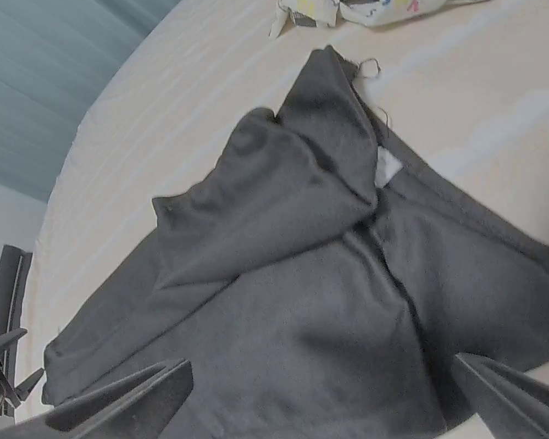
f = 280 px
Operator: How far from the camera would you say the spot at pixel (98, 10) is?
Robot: ~43.7 inches
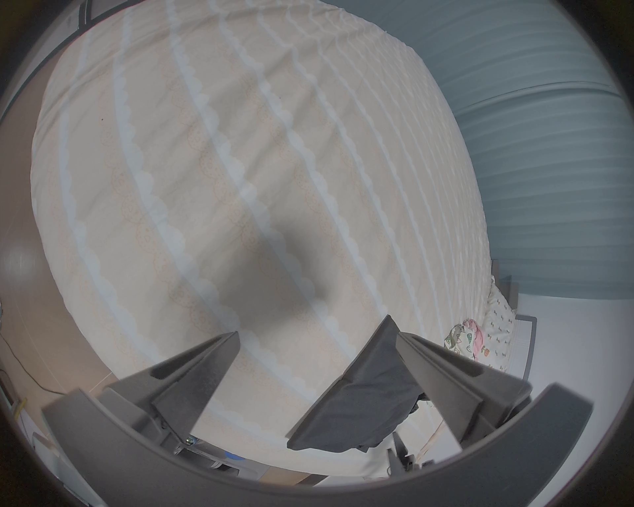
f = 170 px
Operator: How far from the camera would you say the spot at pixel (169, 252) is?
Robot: ~4.4 inches
